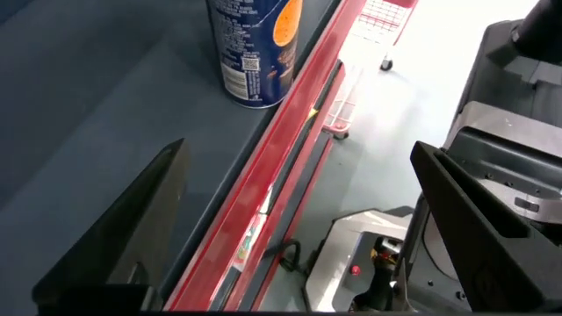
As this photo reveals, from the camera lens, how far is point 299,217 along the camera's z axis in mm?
1143

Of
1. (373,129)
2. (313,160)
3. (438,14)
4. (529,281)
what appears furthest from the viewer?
(438,14)

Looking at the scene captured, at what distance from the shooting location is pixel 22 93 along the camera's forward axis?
0.862 ft

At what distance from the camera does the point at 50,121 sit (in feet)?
0.825

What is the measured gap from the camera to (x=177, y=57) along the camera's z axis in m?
0.286

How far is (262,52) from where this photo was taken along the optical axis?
20.3 cm

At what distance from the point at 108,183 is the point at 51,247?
0.189 ft

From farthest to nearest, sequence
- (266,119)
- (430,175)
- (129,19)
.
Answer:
(129,19)
(266,119)
(430,175)

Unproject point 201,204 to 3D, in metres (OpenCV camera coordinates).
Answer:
(-0.060, 0.032, 0.221)

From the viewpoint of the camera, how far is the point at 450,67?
1.606m

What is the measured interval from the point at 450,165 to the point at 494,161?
0.377 metres

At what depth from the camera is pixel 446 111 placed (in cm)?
147.2

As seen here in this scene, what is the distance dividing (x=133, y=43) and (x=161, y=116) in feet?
0.324

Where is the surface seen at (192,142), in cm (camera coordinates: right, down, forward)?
(-7.3, -1.7, 24.5)

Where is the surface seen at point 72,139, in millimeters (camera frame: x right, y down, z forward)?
(-176, -20, 244)

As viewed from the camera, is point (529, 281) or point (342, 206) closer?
point (529, 281)

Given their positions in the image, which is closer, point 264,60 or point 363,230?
point 264,60

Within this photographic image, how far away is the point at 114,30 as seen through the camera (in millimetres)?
299

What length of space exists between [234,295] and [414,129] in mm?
1208

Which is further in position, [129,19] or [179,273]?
[129,19]

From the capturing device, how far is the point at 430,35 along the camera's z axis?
1.710 meters

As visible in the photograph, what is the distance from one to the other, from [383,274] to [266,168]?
0.851m

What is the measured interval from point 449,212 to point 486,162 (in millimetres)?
383
